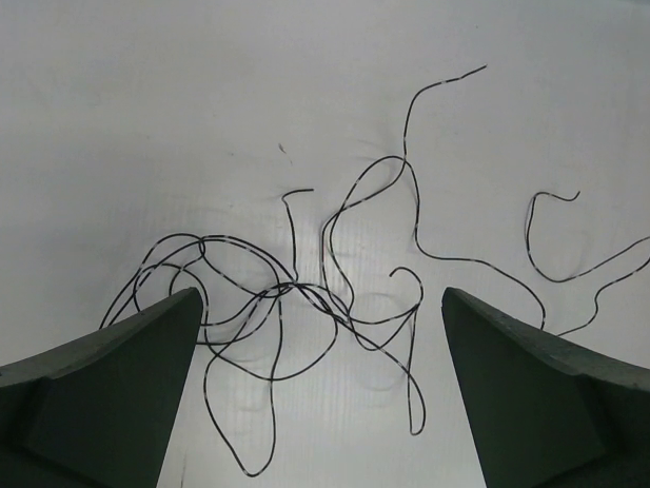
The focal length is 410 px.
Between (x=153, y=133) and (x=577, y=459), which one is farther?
(x=153, y=133)

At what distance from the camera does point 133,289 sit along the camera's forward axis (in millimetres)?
255

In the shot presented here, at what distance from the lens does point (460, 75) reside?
1.049 feet

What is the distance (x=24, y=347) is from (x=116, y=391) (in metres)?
0.208

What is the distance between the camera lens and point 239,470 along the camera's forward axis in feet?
0.911

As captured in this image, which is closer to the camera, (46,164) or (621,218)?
(46,164)

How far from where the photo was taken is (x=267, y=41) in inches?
10.97

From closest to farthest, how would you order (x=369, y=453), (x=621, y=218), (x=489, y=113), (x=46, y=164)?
(x=46, y=164) → (x=369, y=453) → (x=489, y=113) → (x=621, y=218)

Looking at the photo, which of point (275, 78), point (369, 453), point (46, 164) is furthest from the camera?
point (369, 453)

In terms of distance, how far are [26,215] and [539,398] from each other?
0.908 feet

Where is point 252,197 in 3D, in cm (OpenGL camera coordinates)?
(-5.1, 3.0, -27.5)

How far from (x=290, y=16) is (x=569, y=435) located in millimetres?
291

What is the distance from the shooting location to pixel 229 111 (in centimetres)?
27.1

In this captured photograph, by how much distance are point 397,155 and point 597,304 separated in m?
0.227

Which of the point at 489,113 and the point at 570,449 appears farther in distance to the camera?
the point at 489,113

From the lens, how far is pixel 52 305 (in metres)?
0.245

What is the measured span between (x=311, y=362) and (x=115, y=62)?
232mm

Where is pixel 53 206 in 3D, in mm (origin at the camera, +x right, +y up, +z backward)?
(-165, 23, -244)

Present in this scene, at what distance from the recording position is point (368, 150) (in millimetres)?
298

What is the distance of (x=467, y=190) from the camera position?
32.2 centimetres

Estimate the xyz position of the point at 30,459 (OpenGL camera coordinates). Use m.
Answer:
(-0.047, -0.035, -0.064)

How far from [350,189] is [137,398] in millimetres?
219

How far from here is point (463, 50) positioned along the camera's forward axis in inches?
12.60
